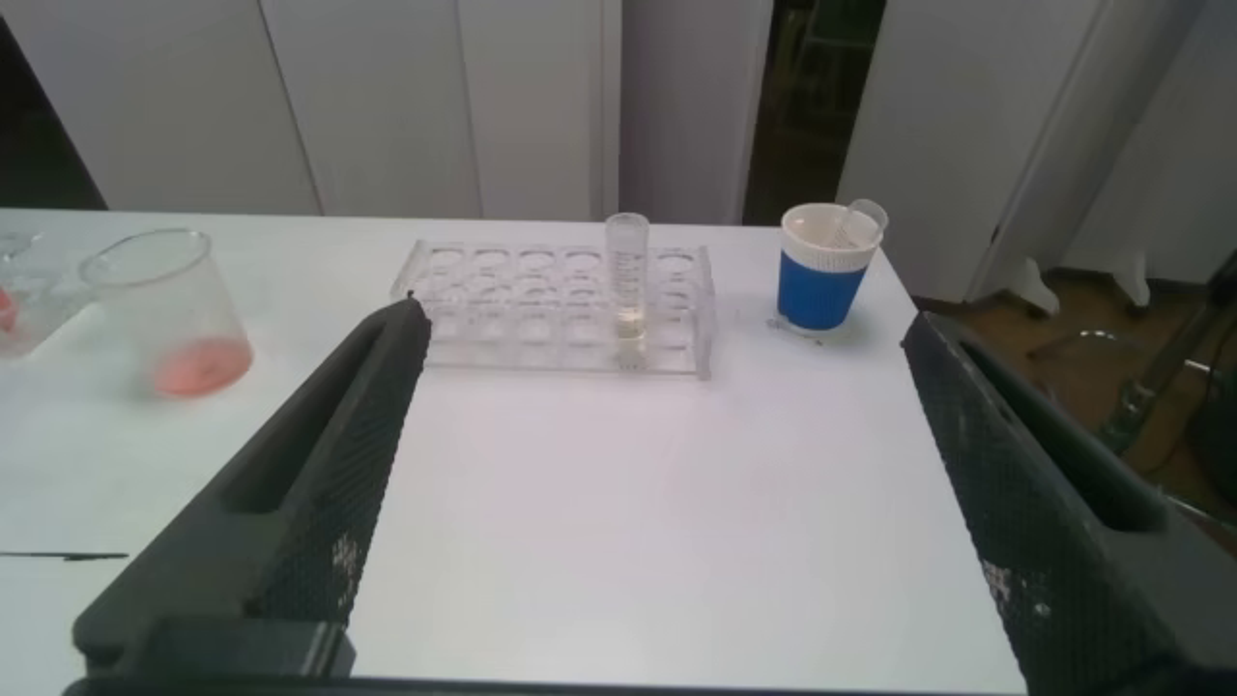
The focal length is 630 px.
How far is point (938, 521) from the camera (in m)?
0.391
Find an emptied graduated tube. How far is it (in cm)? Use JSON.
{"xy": [625, 225], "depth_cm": 42.7}
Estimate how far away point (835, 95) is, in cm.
253.1
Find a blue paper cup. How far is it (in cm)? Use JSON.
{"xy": [832, 232], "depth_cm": 50.6}
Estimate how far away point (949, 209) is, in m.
1.534
